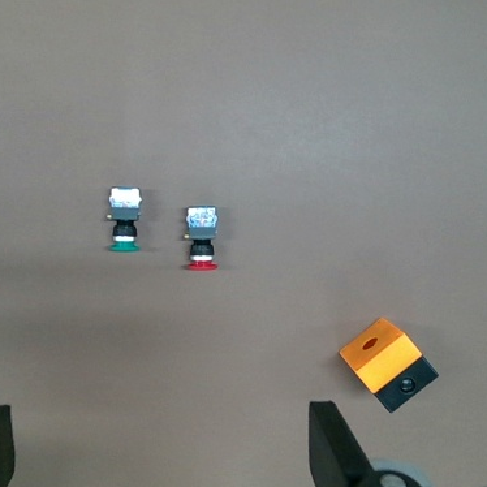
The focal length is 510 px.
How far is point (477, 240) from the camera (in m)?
0.63
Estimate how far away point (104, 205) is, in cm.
63.3
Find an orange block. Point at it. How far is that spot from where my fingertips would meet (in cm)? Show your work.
Where the fingertips would meet: at (161, 412), depth ~ 16.4 cm
Orange block: at (380, 350), depth ~ 56.8 cm
Forward = object depth - fingertip depth = 56.8 - 16.4 = 40.4 cm
Right of the fingertips ~ 22.2 cm
Down from the fingertips ~ 7.9 cm
Straight-line distance = sqrt(forward**2 + right**2 + down**2) = sqrt(40.4**2 + 22.2**2 + 7.9**2) = 46.8 cm
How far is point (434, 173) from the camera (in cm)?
61.9
